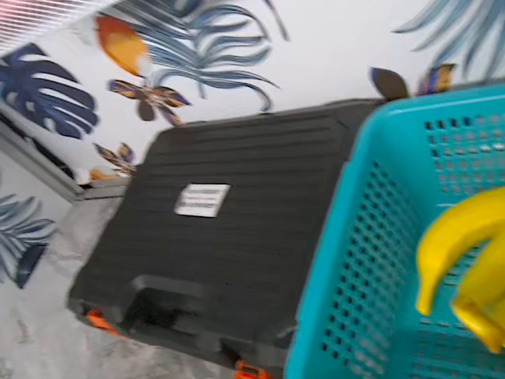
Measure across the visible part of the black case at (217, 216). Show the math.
Physical span ≈ 26.3 cm
Opposite edges: (169, 348), (255, 116)
Apparent span = √((255 − 169)² + (348 − 116)²) = 247 px
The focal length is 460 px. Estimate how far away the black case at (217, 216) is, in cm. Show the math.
Distance from the camera = focal length × physical span ÷ apparent span = 460 × 26.3 ÷ 247 = 49.0 cm
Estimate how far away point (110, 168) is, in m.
0.835
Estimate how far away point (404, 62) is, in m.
0.445
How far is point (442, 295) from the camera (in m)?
0.405
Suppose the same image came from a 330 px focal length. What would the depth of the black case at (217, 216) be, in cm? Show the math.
Distance from the camera = focal length × physical span ÷ apparent span = 330 × 26.3 ÷ 247 = 35.1 cm
